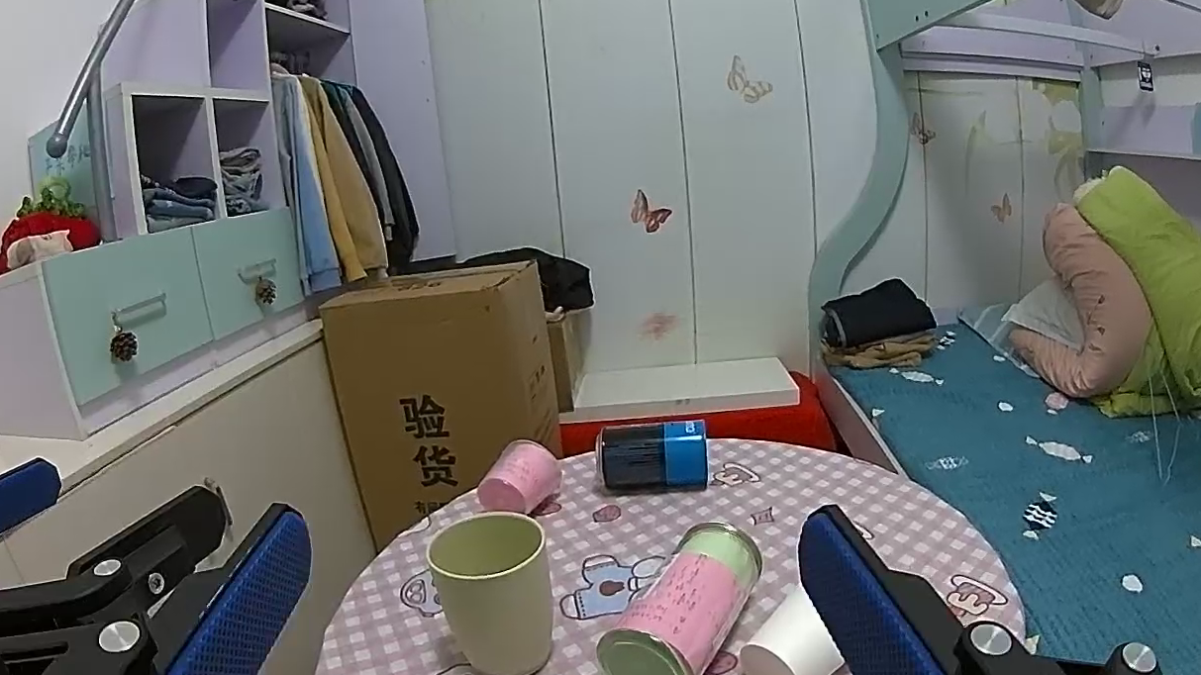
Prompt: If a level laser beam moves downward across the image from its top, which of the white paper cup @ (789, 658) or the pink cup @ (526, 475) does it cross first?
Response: the pink cup

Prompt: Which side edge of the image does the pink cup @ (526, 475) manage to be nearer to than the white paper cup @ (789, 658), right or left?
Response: left

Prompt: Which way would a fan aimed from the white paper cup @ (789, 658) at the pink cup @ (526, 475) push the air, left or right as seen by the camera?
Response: left

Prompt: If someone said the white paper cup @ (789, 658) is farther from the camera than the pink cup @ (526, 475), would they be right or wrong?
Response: wrong

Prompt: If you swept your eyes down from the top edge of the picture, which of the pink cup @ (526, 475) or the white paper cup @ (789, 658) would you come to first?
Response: the pink cup

